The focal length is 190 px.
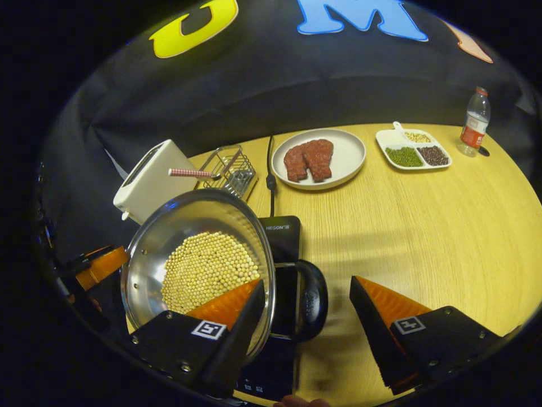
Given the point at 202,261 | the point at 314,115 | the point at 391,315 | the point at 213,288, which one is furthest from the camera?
the point at 314,115

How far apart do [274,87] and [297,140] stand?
18.4cm

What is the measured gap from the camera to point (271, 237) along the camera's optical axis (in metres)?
0.23

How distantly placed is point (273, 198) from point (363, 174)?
0.19m

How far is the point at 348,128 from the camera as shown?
0.45m

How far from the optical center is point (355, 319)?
0.557ft

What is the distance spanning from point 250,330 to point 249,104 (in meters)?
0.55

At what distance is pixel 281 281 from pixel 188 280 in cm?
13.6

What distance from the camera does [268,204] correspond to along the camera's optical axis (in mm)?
354

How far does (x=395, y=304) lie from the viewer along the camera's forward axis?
0.08 m

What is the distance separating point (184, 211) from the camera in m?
0.26

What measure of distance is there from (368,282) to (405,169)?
285 mm

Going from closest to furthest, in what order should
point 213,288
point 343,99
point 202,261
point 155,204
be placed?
point 213,288 → point 202,261 → point 155,204 → point 343,99

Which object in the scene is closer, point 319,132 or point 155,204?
point 155,204

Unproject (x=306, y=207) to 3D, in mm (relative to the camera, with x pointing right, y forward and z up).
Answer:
(64, 321, -7)

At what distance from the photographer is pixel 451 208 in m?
0.20

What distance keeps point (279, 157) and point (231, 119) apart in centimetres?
24.2

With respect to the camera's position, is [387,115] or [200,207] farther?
[387,115]

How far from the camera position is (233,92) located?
41.3cm

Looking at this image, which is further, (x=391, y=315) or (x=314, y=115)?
(x=314, y=115)

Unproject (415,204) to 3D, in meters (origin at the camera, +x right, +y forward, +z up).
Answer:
(0.244, 0.237, 0.000)

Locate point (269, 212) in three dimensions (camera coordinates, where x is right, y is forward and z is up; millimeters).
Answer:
(-3, 341, -20)

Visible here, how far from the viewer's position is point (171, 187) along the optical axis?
0.39m
